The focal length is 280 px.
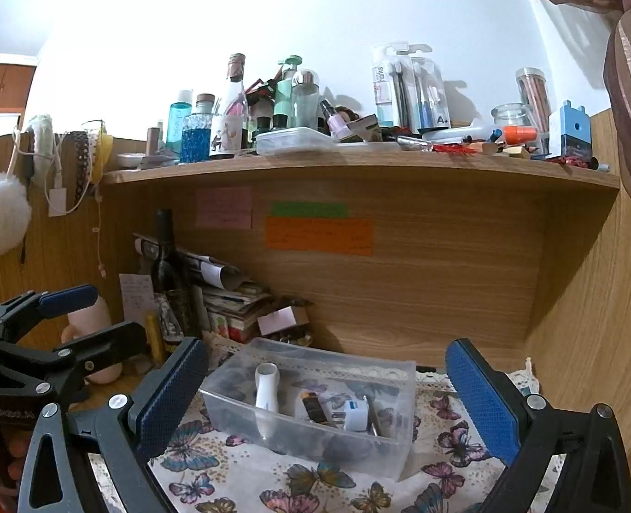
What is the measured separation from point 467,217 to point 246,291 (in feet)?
1.367

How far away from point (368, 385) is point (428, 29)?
0.664 m

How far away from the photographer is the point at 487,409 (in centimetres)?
6.9

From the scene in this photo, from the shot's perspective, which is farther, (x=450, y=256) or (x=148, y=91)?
(x=148, y=91)

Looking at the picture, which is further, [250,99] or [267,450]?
[250,99]

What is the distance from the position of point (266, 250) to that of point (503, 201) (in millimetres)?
450

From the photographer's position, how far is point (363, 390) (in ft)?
1.366

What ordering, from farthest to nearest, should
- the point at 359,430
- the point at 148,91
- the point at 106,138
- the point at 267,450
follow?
the point at 148,91 > the point at 106,138 > the point at 359,430 > the point at 267,450

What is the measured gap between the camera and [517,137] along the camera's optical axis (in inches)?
9.19

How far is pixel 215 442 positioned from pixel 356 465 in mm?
181

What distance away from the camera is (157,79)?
59.6cm

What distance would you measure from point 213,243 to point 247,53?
43.9 centimetres

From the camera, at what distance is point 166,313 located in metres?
0.418

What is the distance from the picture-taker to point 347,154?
26.3 centimetres

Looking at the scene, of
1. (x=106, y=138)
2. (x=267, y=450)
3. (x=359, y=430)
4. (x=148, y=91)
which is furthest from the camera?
(x=148, y=91)

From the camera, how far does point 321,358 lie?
16.78 inches

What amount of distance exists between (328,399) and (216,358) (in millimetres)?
226

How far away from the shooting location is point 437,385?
0.410 meters

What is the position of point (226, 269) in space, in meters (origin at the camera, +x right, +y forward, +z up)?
(-0.168, 0.522, -0.025)

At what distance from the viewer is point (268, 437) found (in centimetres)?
28.6

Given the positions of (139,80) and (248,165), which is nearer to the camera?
(248,165)

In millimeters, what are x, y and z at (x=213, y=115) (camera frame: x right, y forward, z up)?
(-145, 350, 199)

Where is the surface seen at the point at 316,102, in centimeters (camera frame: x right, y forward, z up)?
(-0.1, 37.9, 22.8)
